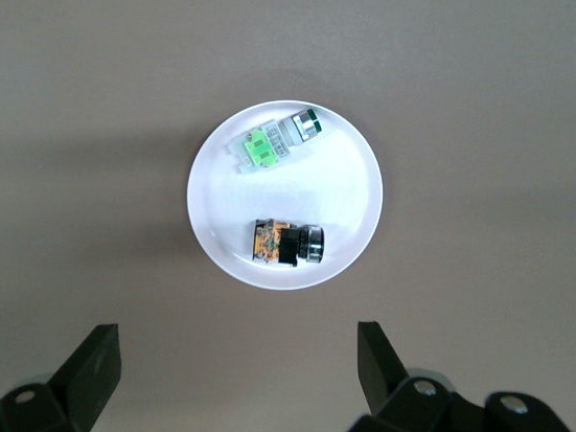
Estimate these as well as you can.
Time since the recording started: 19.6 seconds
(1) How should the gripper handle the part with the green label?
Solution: Grip it gently by the sides of its body so that it doesn't get scratched or cracked.
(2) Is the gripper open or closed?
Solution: Open
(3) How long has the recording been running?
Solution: The recording has been running for 19.6 seconds.
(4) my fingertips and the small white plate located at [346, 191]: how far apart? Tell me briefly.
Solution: It's 257 mm.
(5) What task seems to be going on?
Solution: The robot seems to be picking up or placing small parts on a round dish.
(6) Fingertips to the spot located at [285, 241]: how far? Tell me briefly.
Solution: 219 mm from the fingertips.
